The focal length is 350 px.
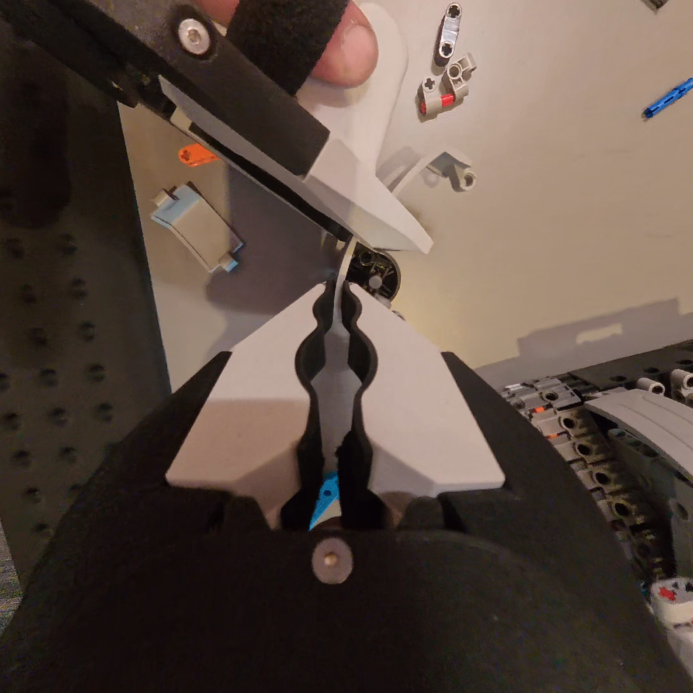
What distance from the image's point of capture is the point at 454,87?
16.2 centimetres

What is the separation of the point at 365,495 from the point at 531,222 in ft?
0.565

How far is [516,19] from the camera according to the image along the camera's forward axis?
161mm

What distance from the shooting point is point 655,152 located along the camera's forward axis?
18.0 centimetres

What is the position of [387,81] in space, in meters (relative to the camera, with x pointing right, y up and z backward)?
(0.012, 0.083, -0.103)

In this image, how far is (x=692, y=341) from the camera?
194mm

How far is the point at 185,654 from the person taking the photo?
44mm

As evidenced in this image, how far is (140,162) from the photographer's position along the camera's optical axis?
16.9 centimetres

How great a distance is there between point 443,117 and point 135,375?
20.5 cm

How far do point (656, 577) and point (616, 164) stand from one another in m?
0.187

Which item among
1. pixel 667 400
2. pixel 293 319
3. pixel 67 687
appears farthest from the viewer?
pixel 667 400

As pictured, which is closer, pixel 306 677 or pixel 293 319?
pixel 306 677

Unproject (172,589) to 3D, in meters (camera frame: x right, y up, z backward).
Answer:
(-0.023, -0.032, -0.049)

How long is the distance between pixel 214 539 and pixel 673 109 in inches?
10.52

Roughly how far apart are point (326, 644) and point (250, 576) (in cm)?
1.3

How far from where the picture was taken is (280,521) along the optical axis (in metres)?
0.214

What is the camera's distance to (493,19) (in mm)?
160

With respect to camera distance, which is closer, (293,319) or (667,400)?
(293,319)

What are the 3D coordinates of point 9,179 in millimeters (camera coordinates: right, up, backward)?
(-154, 77, -150)

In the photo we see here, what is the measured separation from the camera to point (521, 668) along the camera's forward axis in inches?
1.75

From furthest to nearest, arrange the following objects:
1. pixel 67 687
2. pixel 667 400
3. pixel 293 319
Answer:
pixel 667 400 > pixel 293 319 > pixel 67 687

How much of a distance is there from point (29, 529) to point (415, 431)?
0.781 ft

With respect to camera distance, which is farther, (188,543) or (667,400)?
(667,400)
